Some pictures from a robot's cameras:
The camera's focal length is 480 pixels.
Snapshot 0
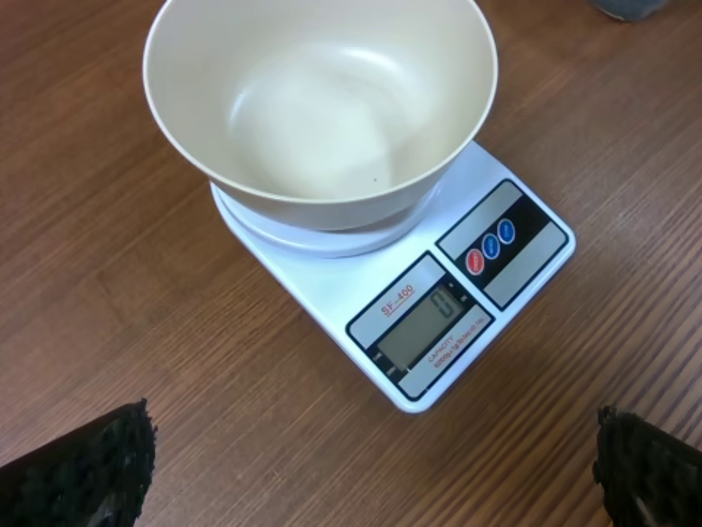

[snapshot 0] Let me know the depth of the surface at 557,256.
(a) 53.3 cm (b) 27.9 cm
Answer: (b)
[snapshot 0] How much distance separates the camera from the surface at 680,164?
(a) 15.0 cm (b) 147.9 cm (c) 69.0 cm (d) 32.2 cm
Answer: (d)
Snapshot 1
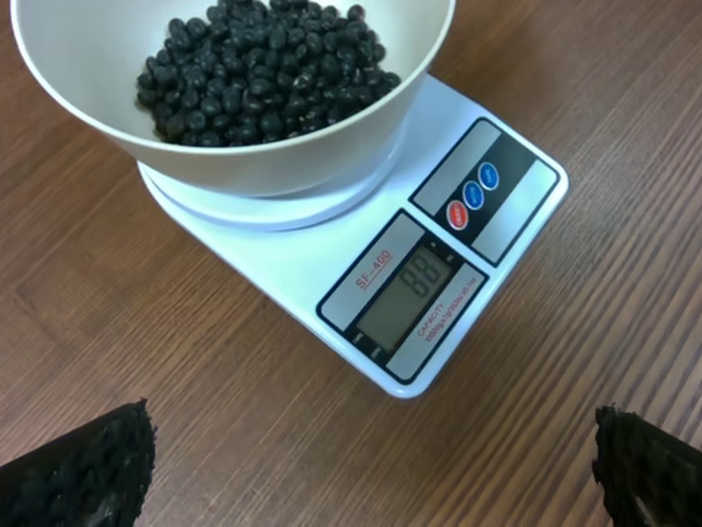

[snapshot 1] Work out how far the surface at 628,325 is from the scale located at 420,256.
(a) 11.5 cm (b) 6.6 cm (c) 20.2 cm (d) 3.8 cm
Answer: (a)
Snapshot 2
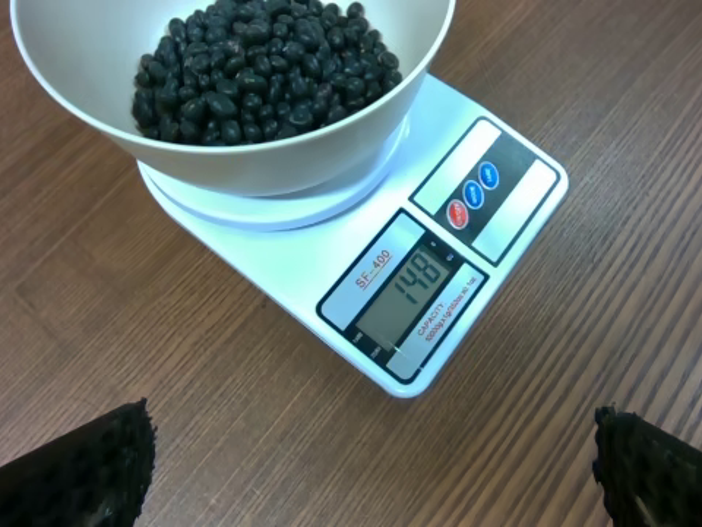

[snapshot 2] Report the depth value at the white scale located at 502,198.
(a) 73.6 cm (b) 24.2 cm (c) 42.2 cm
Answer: (b)
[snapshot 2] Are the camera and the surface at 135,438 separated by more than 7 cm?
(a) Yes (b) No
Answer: (a)
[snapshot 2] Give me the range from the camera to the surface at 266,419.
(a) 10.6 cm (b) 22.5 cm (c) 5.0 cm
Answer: (b)
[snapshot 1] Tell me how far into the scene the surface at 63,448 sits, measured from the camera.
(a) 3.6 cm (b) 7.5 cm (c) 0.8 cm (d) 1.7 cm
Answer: (b)
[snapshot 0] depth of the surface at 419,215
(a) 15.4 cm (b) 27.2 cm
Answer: (b)
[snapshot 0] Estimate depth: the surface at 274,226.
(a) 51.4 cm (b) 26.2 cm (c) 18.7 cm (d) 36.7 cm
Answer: (b)
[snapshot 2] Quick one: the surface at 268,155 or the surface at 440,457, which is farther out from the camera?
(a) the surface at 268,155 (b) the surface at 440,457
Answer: (b)
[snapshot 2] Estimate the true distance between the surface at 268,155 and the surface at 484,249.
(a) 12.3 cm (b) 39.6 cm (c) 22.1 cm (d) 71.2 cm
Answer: (a)
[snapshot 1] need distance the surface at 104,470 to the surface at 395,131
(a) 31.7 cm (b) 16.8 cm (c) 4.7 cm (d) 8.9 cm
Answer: (b)
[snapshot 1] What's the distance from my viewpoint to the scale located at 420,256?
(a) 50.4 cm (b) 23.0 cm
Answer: (b)
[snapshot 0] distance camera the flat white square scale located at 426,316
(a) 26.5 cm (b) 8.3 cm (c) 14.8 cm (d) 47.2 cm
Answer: (a)
